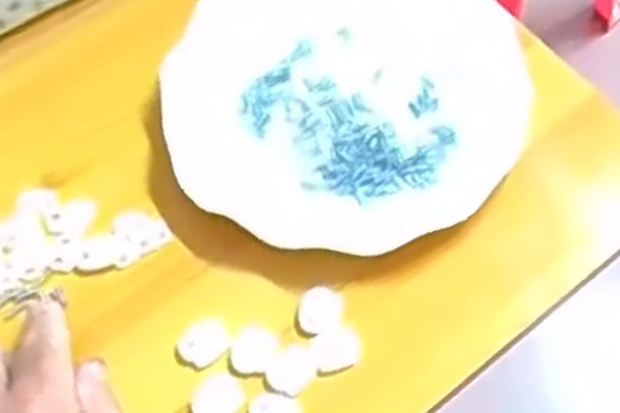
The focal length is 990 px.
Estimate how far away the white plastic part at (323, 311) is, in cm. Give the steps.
Opposite edges: (316, 286), (316, 335)
Actual span ≈ 2.4 cm
Span in the image = 335 - 286 = 49 px
Depth = focal length · actual span / span in the image = 990 · 2.4 / 49 = 48.5 cm
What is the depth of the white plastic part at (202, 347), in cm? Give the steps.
Opposite edges: (181, 362), (223, 324)
Actual span ≈ 2.6 cm
Span in the image = √((223 - 181)² + (362 - 324)²) = 57 px
Depth = focal length · actual span / span in the image = 990 · 2.6 / 57 = 45.2 cm
